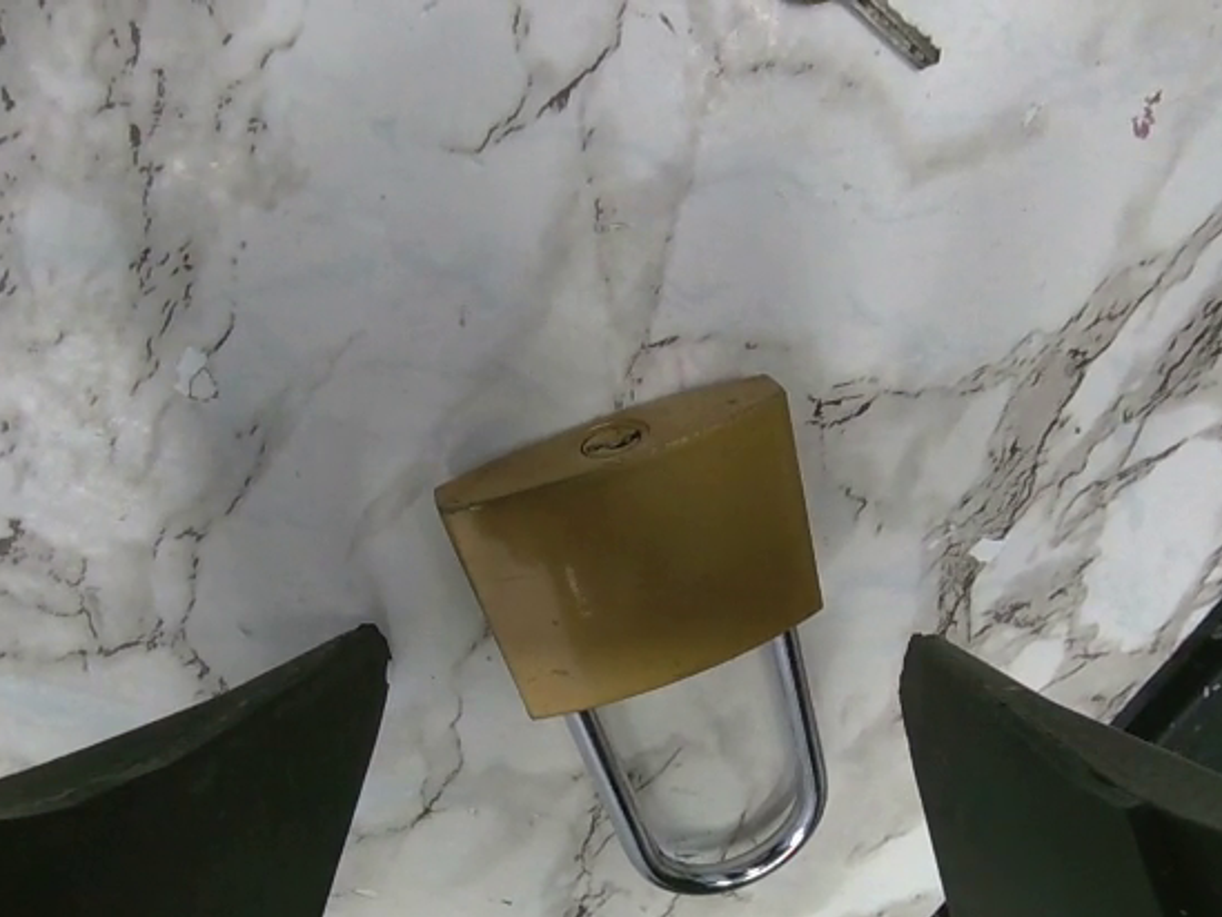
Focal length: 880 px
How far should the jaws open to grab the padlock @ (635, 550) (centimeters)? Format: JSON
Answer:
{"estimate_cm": 5.5}
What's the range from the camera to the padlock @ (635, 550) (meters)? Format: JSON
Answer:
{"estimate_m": 0.135}
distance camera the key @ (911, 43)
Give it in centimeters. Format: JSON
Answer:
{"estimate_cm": 12.9}
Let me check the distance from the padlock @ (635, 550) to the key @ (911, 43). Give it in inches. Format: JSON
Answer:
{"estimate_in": 3.4}
